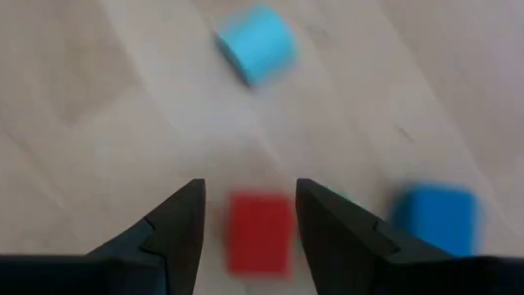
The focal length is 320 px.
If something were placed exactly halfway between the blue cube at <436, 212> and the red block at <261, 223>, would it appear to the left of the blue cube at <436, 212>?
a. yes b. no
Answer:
a. yes
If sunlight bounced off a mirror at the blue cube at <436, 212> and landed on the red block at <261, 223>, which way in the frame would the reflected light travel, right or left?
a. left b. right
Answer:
a. left
